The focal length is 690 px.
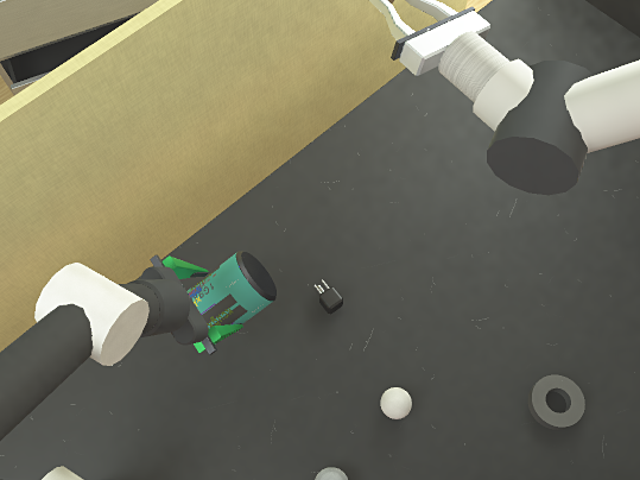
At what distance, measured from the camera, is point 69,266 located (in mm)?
582

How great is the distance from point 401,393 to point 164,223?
1.785ft

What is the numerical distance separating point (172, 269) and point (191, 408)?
0.790 ft

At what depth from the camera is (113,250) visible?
1140mm

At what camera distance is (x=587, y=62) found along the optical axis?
1.138 metres

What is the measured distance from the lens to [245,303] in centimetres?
81.3

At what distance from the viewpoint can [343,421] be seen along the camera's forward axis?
894 mm

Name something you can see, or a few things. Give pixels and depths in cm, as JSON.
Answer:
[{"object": "can", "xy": [234, 291], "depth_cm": 80.8}, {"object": "charger", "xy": [329, 298], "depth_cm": 93.8}]

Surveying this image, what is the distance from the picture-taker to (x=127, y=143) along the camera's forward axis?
974 millimetres

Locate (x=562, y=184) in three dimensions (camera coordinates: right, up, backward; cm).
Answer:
(24.6, 5.6, -71.0)

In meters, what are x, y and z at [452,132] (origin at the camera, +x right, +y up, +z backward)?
(0.206, 0.167, -1.083)

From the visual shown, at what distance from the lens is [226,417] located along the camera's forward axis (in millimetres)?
898

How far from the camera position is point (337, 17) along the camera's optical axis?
3.738 feet
